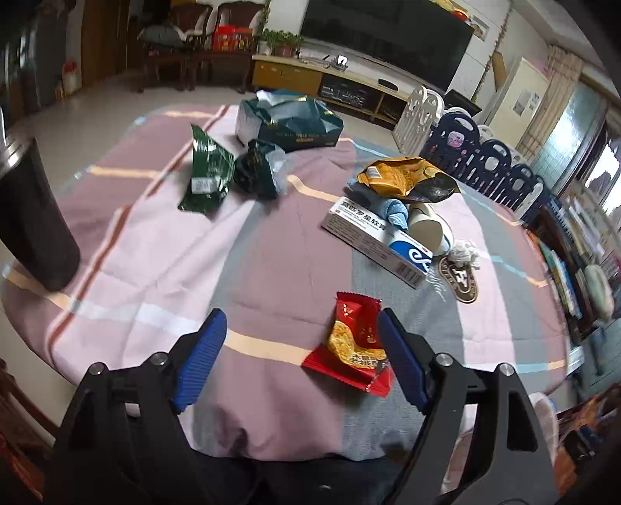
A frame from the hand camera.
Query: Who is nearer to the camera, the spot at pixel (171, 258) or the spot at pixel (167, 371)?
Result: Should be the spot at pixel (167, 371).
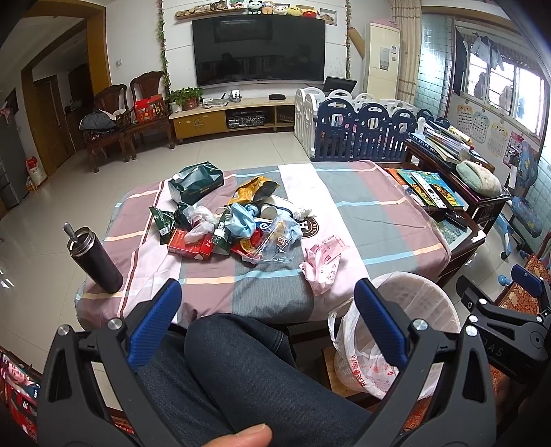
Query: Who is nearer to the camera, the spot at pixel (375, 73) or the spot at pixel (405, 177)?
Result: Should be the spot at pixel (405, 177).
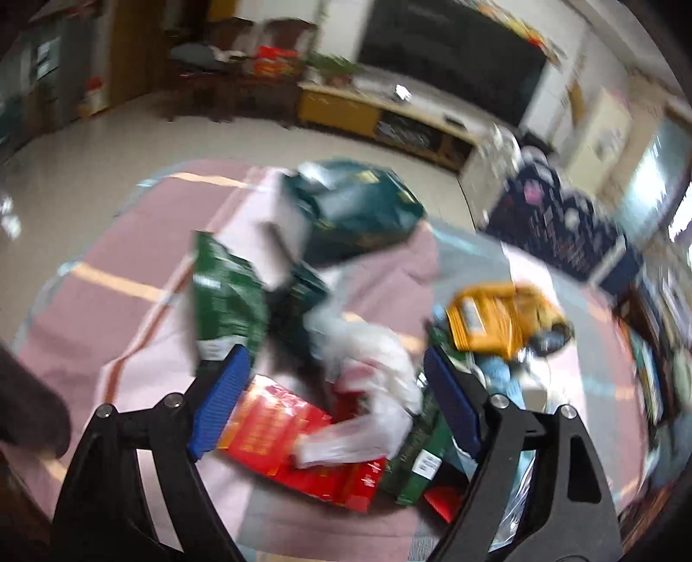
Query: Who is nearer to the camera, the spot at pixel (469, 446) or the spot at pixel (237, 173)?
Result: Should be the spot at pixel (469, 446).
